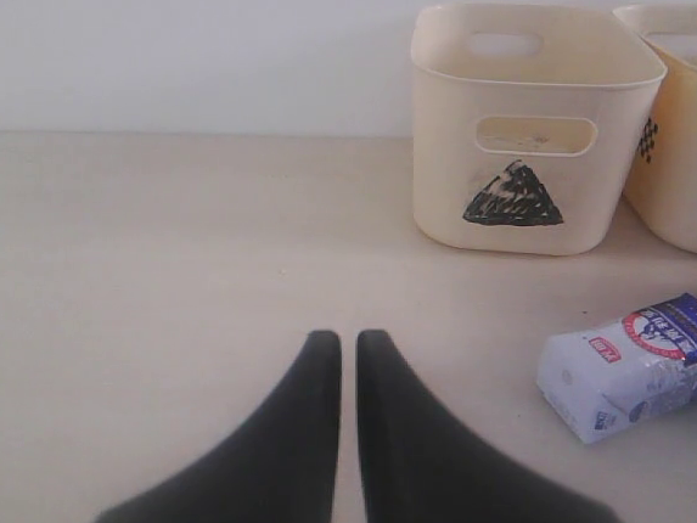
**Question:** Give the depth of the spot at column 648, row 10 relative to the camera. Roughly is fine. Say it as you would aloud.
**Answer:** fifty-seven centimetres

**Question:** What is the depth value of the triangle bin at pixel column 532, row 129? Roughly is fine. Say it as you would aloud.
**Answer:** fifty-two centimetres

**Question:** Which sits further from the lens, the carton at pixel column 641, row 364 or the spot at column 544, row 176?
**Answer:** the spot at column 544, row 176

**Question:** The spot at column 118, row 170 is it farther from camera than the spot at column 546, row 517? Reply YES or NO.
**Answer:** YES

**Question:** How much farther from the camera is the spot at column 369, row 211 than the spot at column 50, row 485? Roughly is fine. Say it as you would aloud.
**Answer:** twenty-four centimetres

